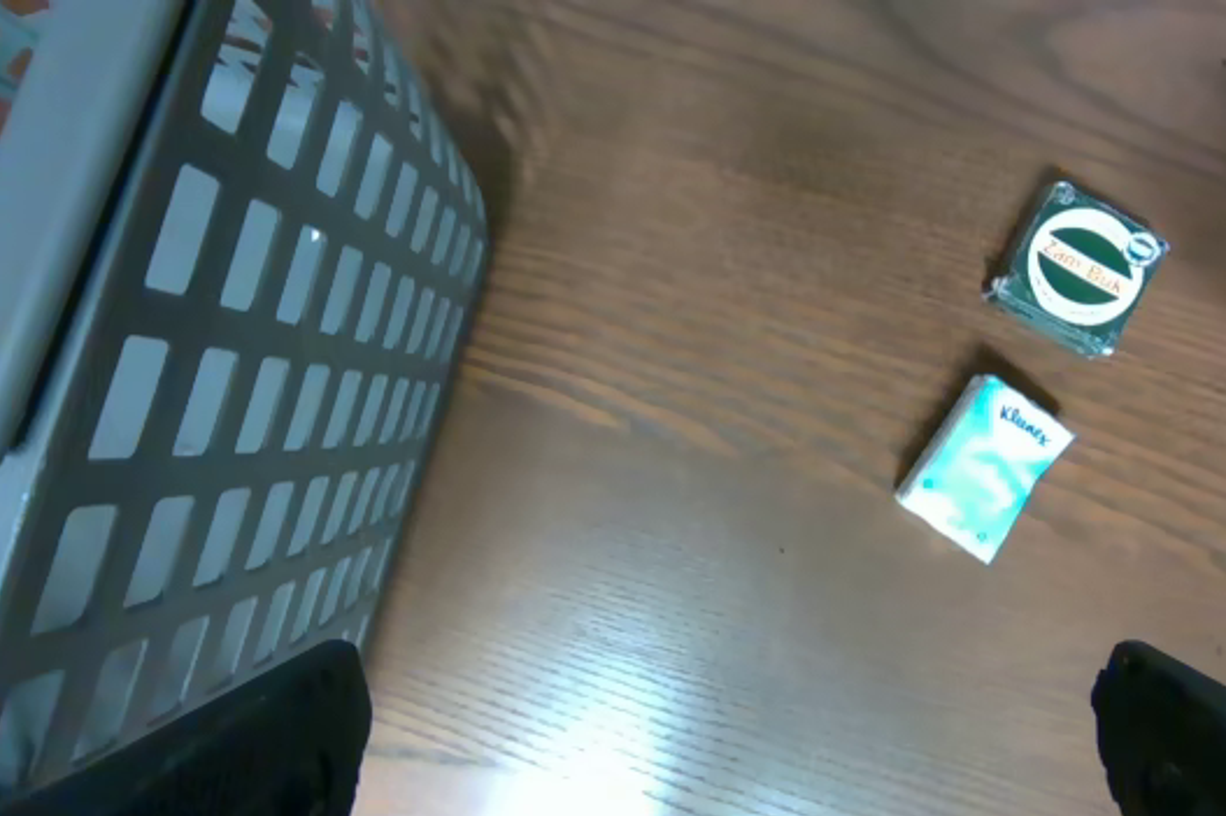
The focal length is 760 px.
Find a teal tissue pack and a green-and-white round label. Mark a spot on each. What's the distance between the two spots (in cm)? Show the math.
Teal tissue pack: pixel (1001, 440), depth ≈ 34.8 cm
Green-and-white round label: pixel (1087, 254), depth ≈ 35.9 cm
Offset across the image ≈ 10.0 cm
Depth offset = 35.9 − 34.8 = 1.1 cm
Distance = √(offset across the image² + depth offset²) = √(10.0² + 1.1²) = 10.1 cm
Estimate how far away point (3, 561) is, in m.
0.13
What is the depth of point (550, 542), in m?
0.38
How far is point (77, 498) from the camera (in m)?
0.15
